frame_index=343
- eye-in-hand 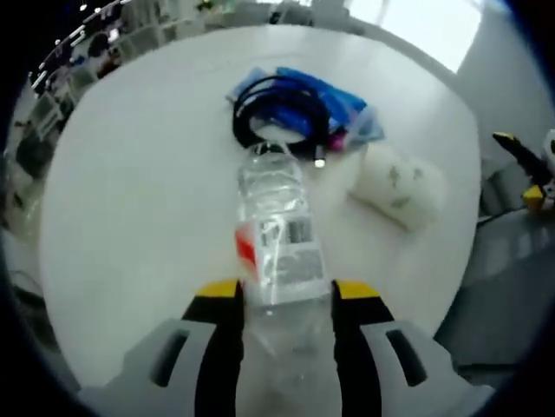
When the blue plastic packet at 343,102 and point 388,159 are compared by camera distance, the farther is the blue plastic packet at 343,102.
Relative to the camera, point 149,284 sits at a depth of 0.117 m.
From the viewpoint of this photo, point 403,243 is 0.165 m away.
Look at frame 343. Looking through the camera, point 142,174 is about 0.164 m away.
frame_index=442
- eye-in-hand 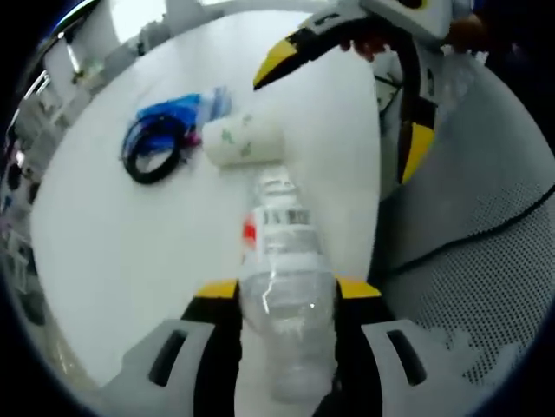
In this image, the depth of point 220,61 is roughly 0.371 m.
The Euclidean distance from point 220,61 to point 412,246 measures 0.576 m.
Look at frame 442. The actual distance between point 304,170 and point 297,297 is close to 0.167 m.
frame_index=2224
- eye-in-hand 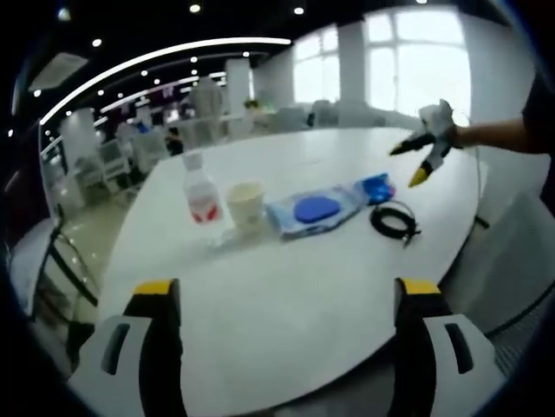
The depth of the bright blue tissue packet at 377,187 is 0.454 m.
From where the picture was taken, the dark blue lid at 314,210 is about 0.396 m away.
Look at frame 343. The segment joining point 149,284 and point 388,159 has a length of 0.234 m.
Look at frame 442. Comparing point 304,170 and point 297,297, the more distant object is point 304,170.
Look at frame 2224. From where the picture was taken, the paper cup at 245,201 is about 0.305 m away.
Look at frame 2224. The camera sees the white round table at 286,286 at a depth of 0.250 m.
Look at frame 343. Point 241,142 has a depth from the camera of 0.183 m.
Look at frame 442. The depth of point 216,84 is 0.312 m.
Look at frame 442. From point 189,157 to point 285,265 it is 0.214 m.
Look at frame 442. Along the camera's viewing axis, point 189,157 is 0.228 m out.
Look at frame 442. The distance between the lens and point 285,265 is 0.092 m.
